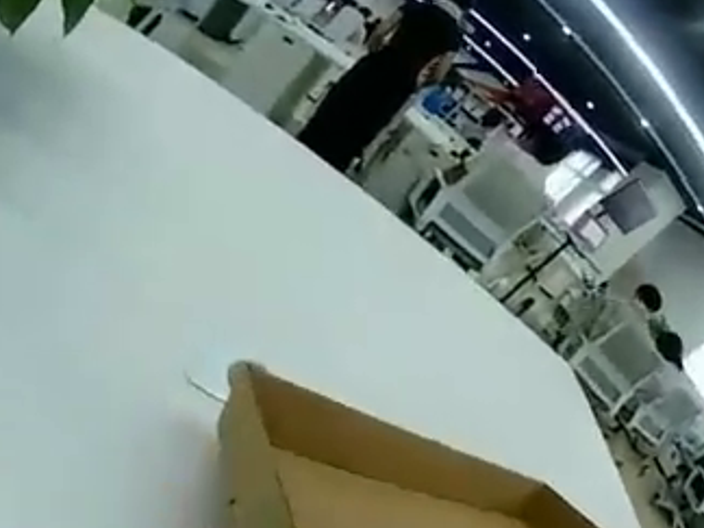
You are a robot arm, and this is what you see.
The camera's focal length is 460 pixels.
Query: I'm wondering how far pixel (422, 120) is from pixel (216, 177).
A: 150.8 cm
B: 291.3 cm
Result: B
Query: I'm wondering how far pixel (672, 305) is from pixel (118, 416).
A: 621.1 cm
B: 289.9 cm
Result: A
Query: I'm wondering how far pixel (107, 337) is from pixel (418, 229).
A: 132.8 cm
B: 225.0 cm
Result: B
